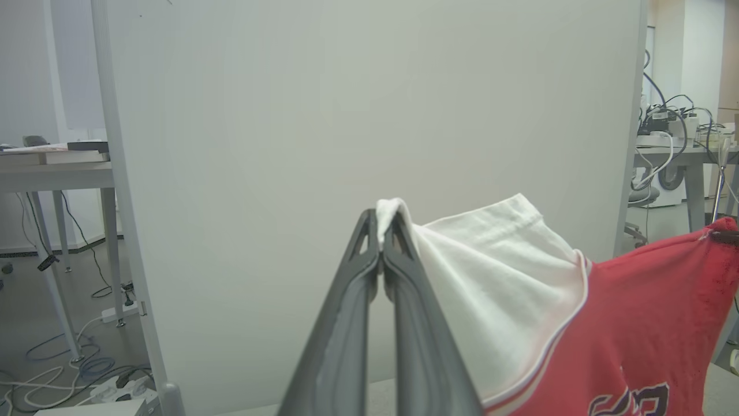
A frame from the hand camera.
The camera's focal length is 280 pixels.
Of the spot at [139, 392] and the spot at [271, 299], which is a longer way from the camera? The spot at [139, 392] is deeper.
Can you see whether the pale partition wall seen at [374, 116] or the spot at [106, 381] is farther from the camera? The spot at [106, 381] is further.
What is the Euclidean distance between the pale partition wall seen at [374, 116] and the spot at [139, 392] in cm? Looks like 113.5 cm.
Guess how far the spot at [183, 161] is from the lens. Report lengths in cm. It's 55.9 cm away.
